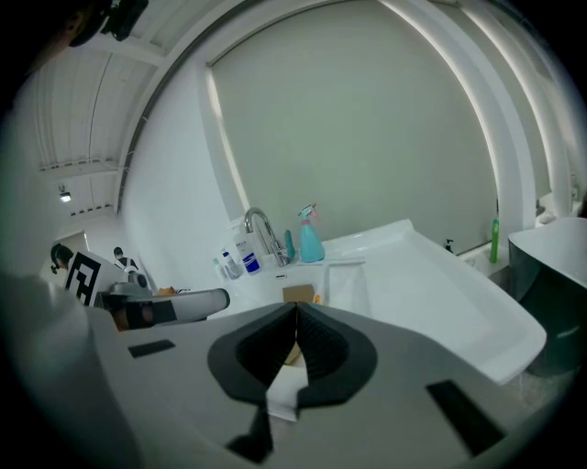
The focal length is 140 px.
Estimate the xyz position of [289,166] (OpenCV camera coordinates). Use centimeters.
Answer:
(-3.0, -36.9, 71.1)

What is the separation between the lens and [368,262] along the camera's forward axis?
0.379 m

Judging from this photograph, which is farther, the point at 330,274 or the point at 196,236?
the point at 196,236

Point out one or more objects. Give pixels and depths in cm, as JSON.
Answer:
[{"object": "pink trigger", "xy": [314, 211], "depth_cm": 48.7}]

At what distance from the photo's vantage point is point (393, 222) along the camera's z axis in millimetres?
618

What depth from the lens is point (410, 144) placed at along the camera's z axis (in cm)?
48.8

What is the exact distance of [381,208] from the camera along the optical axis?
62.2 centimetres

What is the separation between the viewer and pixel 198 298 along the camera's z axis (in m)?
0.106

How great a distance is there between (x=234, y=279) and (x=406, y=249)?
72.4 centimetres

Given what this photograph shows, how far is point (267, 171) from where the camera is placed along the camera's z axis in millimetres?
758

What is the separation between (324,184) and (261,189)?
1.210 feet

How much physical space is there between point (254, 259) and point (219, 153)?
2.277 ft

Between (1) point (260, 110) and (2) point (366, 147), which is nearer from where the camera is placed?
(2) point (366, 147)

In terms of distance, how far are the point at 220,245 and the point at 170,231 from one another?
2.114ft

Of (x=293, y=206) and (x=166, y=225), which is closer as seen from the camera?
(x=293, y=206)

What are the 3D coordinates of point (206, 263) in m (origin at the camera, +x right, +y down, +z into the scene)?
(-0.606, 0.205, 0.849)

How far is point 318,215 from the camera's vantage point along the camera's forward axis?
0.733 m

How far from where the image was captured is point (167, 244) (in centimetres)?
100.5
